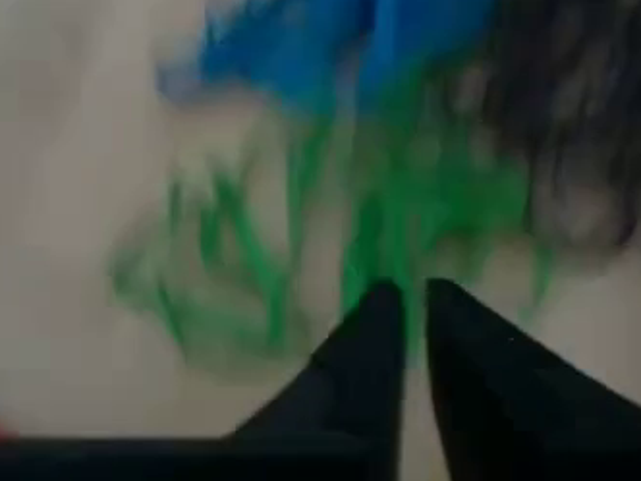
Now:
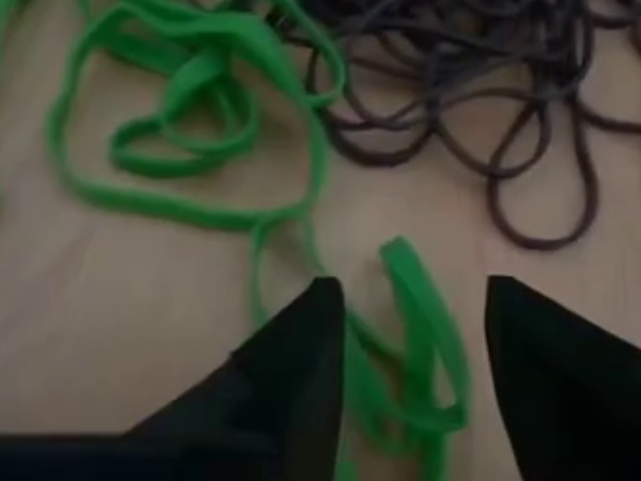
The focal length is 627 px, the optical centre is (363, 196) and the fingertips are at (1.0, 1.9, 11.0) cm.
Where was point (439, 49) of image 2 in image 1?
[628, 158]
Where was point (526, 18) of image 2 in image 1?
out of view
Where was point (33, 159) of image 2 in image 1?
[334, 297]
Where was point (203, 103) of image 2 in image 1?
[449, 232]
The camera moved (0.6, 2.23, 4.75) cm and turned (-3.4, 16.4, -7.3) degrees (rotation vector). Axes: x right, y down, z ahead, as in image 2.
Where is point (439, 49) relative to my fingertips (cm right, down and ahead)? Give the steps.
In image 1: (628, 158)
Lens distortion: small
Without the rotation = (628, 158) rotated by (3.4, -16.4, 7.3) degrees = (440, 145)
Shift in y = 145 − 49 = 96 px
Pixels from centre = 145 − 196 = -51 px
Depth = (focal length × move down − pixels from centre × move ahead) / shift = (627 × 2.23 − (-51) × 4.75) / 96 = (1398.21 − (-242.25)) / 96 = 1640.46 / 96 = 17.1 cm
Right of the camera = (x − centre x) × depth / focal length = (439 − 363) × 17.1 / 627 = 2.1 cm
Down from the camera = (y − centre y) × depth / focal length = (49 − 196) × 17.1 / 627 = -4.0 cm
From the fingertips = (right, down, depth) − fingertips = (2.1, -4.0, 17.1) − (1.0, 1.9, 11.0) = (1.1, -5.9, 6.1) cm
Is that point where the fingertips would close? no
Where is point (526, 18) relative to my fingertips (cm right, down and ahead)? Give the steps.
In image 1: out of view, so can't triangulate
Depth by eye ≈ 17.2 cm
Right of the camera = (x − centre x) × depth / focal length = (526 − 363) × 17.2 / 627 = 4.5 cm
Down from the camera = (y − centre y) × depth / focal length = (18 − 196) × 17.2 / 627 = -4.9 cm
From the fingertips = (right, down, depth) − fingertips = (4.5, -4.9, 17.2) − (1.0, 1.9, 11.0) = (3.5, -6.8, 6.2) cm
Is that point where the fingertips would close? no
